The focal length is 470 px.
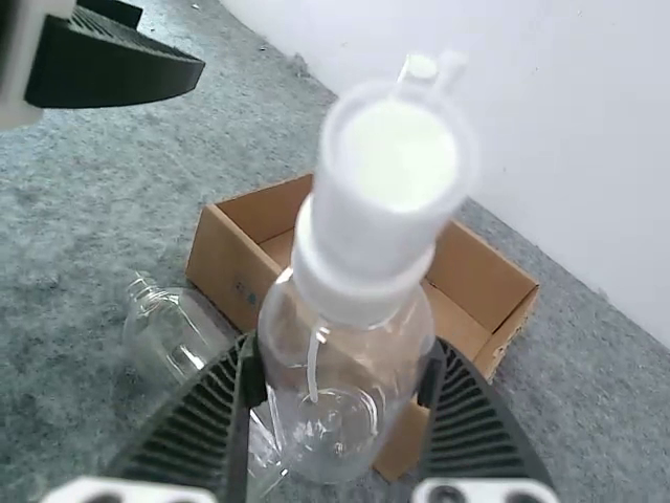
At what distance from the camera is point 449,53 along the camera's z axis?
46.6 centimetres

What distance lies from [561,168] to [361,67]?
0.794 ft

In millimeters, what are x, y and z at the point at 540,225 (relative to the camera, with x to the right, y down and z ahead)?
(192, -26, 464)

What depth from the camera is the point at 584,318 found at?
407 millimetres

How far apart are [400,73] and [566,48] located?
0.533ft

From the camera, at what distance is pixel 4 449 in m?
0.176

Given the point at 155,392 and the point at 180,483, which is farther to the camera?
the point at 155,392

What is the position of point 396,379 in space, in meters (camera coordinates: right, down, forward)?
(0.012, 0.031, 0.114)

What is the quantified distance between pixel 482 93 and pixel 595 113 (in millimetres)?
103

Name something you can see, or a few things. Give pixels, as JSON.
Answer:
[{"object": "clear bottle", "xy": [345, 347]}]

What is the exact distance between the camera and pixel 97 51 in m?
0.129

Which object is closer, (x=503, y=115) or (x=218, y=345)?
(x=218, y=345)

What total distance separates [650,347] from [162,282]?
0.403 m

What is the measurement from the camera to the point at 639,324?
0.434 meters

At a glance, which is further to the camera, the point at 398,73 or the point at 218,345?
the point at 398,73

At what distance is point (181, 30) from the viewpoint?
0.518 m

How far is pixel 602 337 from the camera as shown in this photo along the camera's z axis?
0.394 meters

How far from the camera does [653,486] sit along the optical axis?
0.954ft
